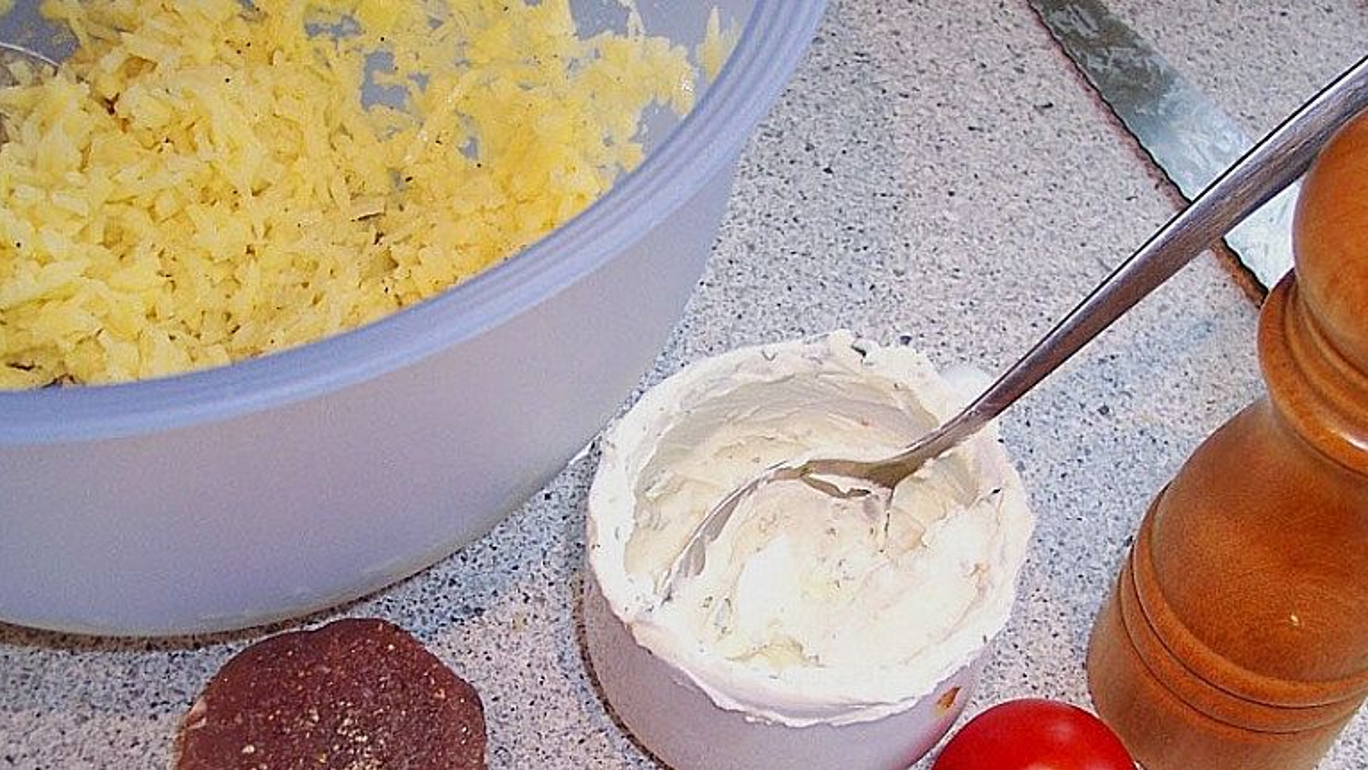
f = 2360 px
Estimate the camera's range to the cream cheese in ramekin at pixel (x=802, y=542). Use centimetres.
55 centimetres
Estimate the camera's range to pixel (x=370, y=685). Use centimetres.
54 centimetres
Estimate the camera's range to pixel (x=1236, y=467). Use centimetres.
50 centimetres
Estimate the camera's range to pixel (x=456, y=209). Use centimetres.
55 centimetres
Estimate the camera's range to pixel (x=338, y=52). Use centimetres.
58 centimetres
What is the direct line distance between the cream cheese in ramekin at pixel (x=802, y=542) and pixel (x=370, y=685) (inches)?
4 inches
